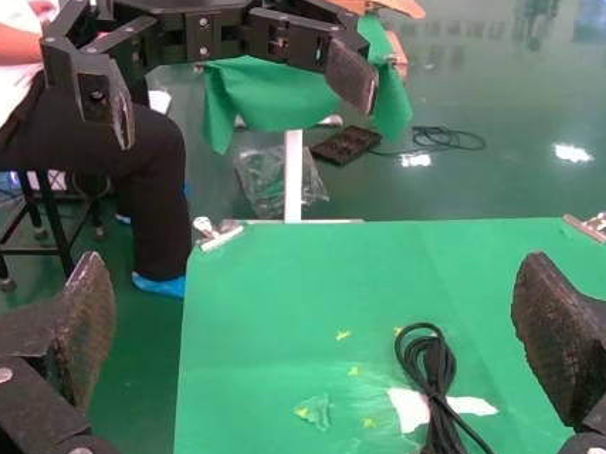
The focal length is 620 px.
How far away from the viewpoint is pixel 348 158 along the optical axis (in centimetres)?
227.9

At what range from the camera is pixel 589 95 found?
2826 mm

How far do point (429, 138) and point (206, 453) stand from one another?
6.653 ft

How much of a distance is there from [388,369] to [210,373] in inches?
7.77

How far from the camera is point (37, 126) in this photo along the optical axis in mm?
1150

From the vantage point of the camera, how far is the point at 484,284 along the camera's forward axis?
827mm

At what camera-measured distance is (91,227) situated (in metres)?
1.938

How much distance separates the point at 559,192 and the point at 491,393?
1651 mm

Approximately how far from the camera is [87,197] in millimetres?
1956

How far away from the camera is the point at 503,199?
211.2 centimetres

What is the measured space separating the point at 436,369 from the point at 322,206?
135.2 cm

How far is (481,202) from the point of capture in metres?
2.098

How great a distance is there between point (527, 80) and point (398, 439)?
2.682 meters

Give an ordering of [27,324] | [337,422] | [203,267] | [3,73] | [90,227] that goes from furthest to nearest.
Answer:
[90,227] → [3,73] → [203,267] → [337,422] → [27,324]

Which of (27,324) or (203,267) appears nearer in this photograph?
(27,324)

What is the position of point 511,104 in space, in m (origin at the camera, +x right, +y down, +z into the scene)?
(0.902, -0.534, 2.739)

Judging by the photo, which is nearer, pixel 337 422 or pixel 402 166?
pixel 337 422

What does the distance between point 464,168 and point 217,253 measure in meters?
1.593

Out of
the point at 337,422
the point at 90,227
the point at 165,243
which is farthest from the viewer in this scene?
the point at 90,227

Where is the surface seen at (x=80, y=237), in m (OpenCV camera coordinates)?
(-0.696, 0.033, 1.893)

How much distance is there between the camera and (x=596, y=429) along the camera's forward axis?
0.282 ft

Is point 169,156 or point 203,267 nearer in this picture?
point 203,267

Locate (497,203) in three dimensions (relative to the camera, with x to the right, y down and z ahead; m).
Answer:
(0.641, -0.078, 2.090)
